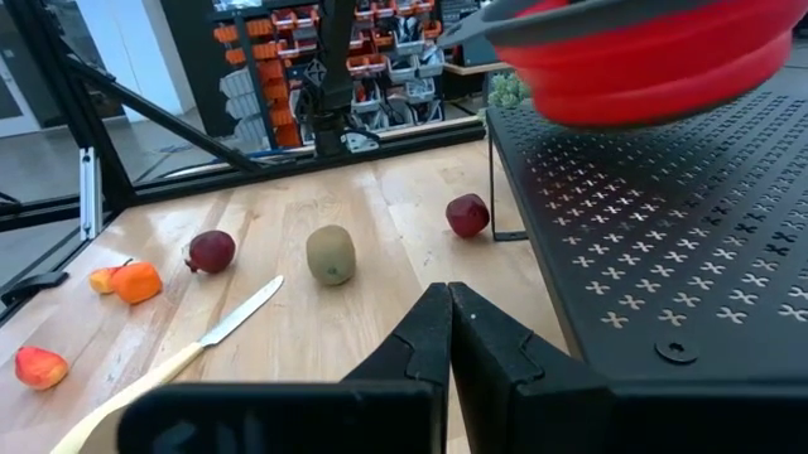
Suppose the longer orange-red fruit @ column 41, row 366 is pushed on its left side, camera view. Does it slide toward the dark red fruit @ column 467, row 212? -> yes
Should the operator aim the camera further left or right to push the red bowl @ column 635, row 68 out of the frame sooner? -> left
If a robot misplaced the dark red fruit @ column 467, row 212 onto the longer orange-red fruit @ column 41, row 366's location, which direction in the image fixes it, right or left? -> right
